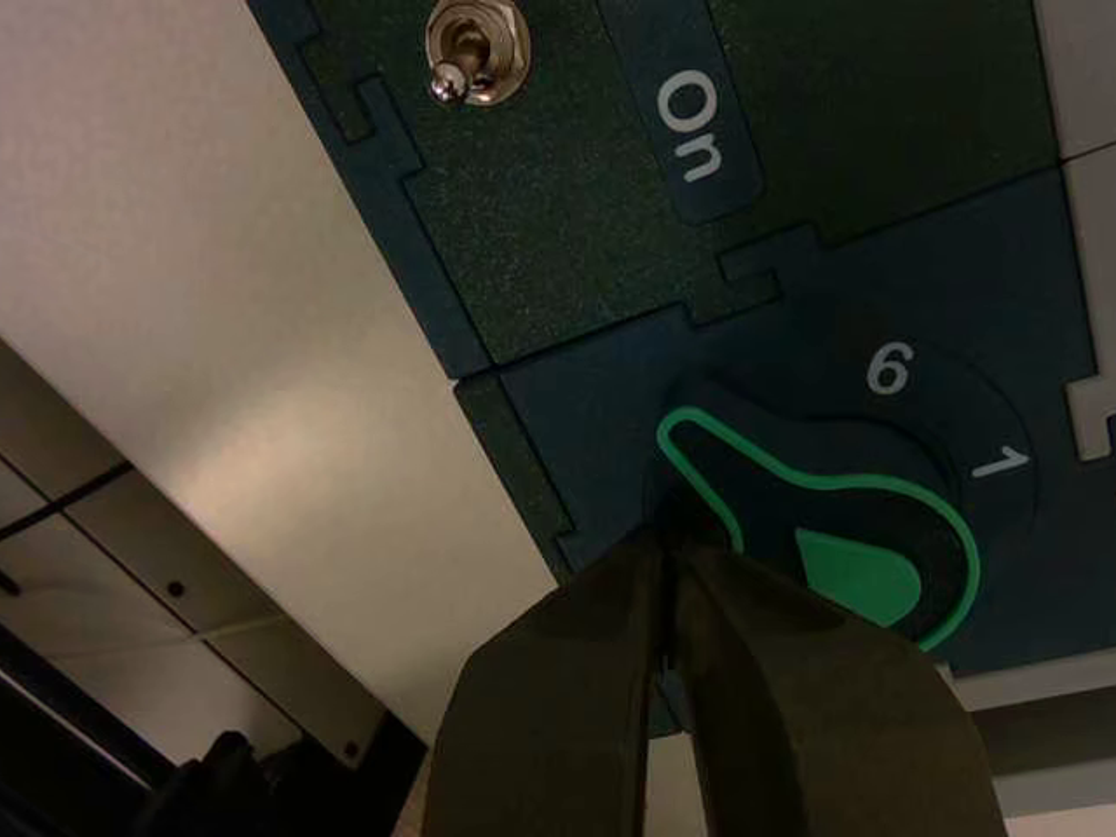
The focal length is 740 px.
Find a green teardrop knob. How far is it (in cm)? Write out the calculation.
Pixel: (857, 555)
Edge pixels: (658, 434), (976, 593)
Apparent size = sqrt((976 - 658)^2 + (593 - 434)^2) = 356 px
Actual size ≈ 5.9 cm
Distance = focal length * actual size / apparent size = 740 * 5.9 / 356 = 12.3 cm
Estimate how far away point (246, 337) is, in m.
0.242
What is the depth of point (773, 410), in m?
0.134
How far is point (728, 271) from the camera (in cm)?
12.6
